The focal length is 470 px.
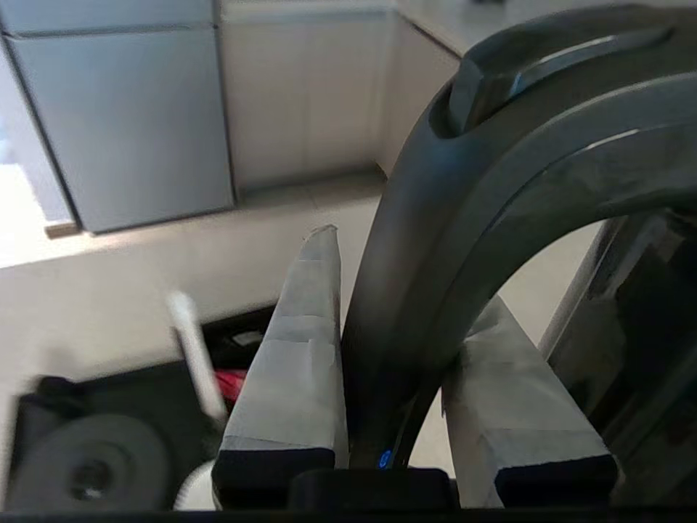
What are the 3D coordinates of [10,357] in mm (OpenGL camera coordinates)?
(-410, -116, -559)

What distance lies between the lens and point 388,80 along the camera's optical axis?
188.4 cm

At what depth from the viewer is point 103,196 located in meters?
1.844

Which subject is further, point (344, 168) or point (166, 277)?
point (344, 168)

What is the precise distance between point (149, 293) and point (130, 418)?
0.209 meters

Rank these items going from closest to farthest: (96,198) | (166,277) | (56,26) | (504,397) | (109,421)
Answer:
(504,397) < (109,421) < (166,277) < (56,26) < (96,198)

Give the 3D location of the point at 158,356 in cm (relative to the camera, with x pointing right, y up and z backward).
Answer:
(-23.6, -11.8, -57.8)

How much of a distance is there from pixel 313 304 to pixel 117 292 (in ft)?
2.062

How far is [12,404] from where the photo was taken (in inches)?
20.36

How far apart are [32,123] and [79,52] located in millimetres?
321

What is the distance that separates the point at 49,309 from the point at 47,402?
0.537 ft

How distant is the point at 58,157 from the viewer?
169.6cm

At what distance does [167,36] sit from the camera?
1.553 m

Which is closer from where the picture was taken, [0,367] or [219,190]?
[0,367]

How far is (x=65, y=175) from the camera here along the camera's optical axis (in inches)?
68.83

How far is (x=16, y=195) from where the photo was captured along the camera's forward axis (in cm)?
204.7

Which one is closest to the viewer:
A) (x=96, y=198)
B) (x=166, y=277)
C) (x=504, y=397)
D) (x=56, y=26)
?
(x=504, y=397)

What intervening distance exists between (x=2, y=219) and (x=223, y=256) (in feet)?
5.760

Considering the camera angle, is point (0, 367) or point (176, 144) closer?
point (0, 367)

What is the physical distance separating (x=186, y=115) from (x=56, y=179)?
54.8 cm

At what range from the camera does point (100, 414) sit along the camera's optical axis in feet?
1.643

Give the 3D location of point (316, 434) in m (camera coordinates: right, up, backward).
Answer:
(-0.005, -0.027, -0.074)

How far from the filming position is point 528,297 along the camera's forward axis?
711 mm
